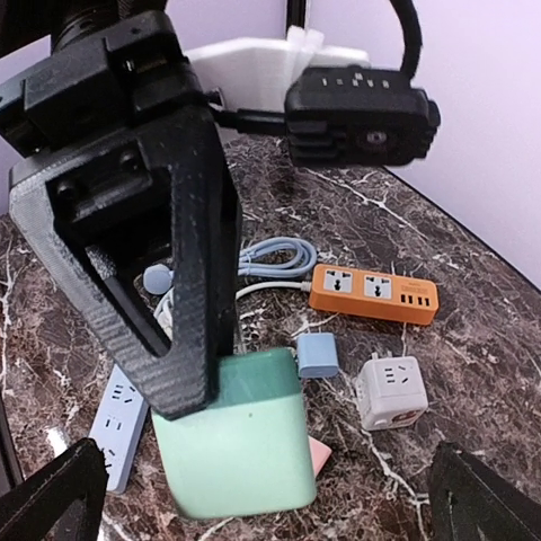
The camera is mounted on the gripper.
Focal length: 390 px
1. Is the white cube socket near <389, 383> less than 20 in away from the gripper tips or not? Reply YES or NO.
YES
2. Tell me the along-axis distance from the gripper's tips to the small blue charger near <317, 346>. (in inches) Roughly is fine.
roughly 11 in
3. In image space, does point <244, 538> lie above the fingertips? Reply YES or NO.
NO
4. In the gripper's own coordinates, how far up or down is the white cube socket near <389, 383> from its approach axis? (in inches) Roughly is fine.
down: 6 in
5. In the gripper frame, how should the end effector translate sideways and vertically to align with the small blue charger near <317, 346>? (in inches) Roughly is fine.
right: 2 in, down: 6 in
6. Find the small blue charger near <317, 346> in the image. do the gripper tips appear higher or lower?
lower
